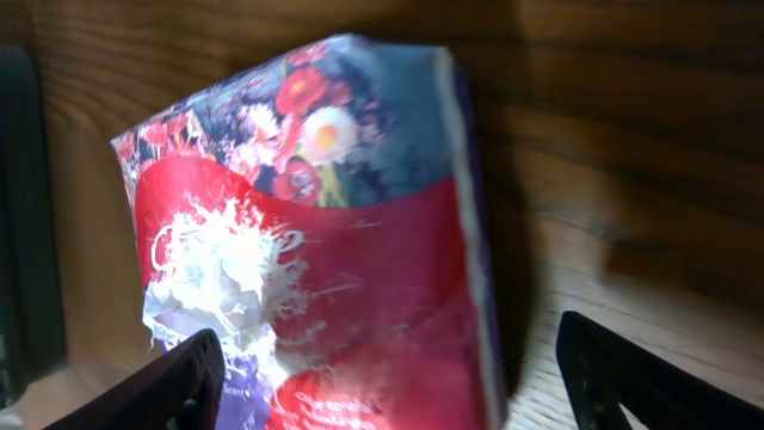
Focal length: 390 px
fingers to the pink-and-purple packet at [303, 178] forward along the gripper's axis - 1.1cm
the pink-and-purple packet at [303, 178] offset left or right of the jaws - 1.7cm left
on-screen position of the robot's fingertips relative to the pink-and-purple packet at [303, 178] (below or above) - below
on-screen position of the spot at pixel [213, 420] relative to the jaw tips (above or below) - below
